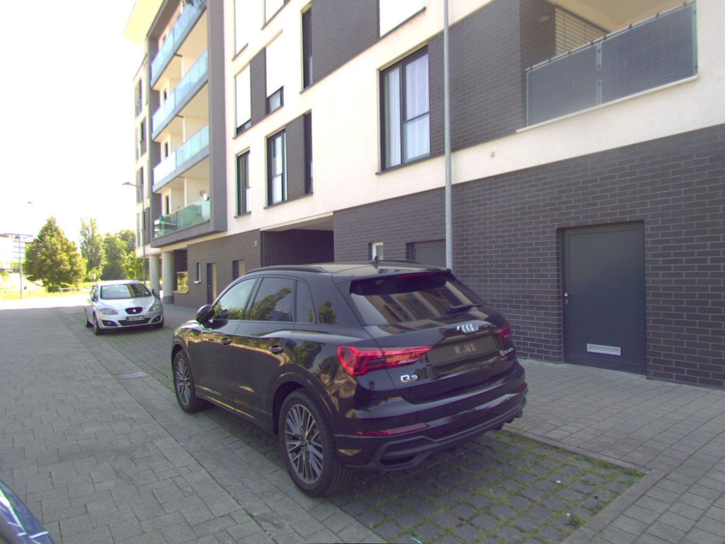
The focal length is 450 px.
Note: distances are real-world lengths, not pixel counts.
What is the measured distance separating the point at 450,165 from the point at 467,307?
5431 mm

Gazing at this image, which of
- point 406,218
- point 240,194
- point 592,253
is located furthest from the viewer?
point 240,194

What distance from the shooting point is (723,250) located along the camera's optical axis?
5.20m

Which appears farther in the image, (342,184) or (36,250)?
(36,250)

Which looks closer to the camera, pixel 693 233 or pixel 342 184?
pixel 693 233

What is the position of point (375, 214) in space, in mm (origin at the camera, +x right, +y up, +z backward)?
(291, 1248, -10151)

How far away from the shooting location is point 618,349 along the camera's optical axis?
6244 millimetres

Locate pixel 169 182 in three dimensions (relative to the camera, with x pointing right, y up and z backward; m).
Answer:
(-9.56, 4.34, -22.33)

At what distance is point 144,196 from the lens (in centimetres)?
2894

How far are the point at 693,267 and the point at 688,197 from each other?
0.82m

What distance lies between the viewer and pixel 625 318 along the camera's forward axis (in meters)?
6.17

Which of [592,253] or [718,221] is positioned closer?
[718,221]

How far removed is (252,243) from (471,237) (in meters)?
9.44

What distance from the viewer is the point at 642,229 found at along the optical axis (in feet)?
19.5

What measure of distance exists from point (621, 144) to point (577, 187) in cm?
76

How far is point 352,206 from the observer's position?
35.8ft

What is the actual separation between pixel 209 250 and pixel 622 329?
54.4 feet

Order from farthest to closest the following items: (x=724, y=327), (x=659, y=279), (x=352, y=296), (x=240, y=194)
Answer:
(x=240, y=194) → (x=659, y=279) → (x=724, y=327) → (x=352, y=296)

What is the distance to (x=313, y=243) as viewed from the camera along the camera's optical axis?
16216 mm

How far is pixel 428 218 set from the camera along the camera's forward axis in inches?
350

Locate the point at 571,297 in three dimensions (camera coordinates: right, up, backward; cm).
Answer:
(310, -37, -675)

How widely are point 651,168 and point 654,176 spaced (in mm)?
109

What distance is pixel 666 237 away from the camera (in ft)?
18.4
